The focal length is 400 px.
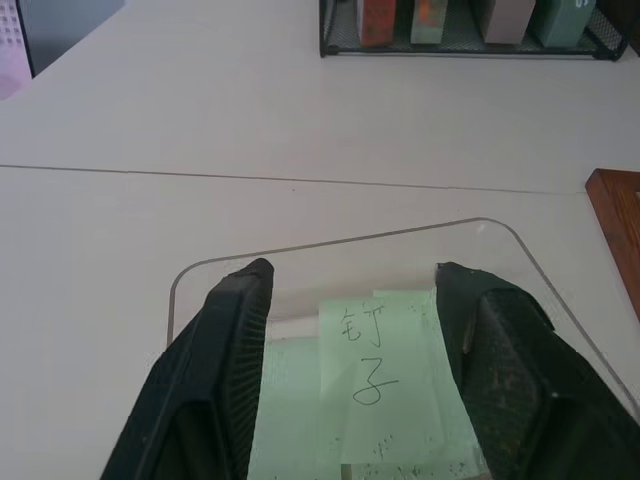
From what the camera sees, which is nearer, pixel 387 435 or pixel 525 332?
pixel 525 332

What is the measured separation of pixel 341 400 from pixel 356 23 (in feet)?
1.47

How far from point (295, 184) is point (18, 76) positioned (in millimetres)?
729

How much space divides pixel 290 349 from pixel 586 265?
176 millimetres

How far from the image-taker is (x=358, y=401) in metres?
0.18

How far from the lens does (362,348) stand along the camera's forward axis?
7.53 inches

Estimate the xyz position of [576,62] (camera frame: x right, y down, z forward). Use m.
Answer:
(0.268, -0.189, 0.407)

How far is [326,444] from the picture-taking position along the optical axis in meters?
0.17

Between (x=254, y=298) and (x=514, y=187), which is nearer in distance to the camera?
(x=254, y=298)

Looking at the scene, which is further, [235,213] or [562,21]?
[562,21]

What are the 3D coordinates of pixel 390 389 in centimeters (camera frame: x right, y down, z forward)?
(3.2, 6.7, 17.9)

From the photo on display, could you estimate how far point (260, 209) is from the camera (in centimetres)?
27.5

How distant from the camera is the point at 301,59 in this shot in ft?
1.45

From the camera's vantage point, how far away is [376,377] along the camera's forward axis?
0.598 feet

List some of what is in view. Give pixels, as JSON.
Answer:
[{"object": "clear box", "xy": [500, 240]}]

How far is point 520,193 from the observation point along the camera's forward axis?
27.1 centimetres

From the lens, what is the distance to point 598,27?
0.43 meters
